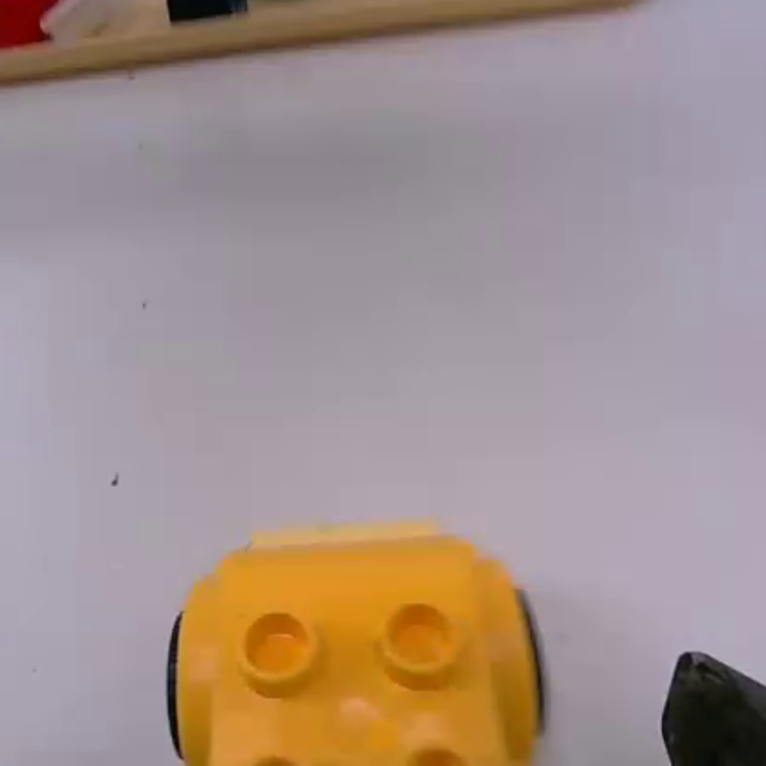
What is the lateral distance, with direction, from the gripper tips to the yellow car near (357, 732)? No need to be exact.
right: 4 millimetres
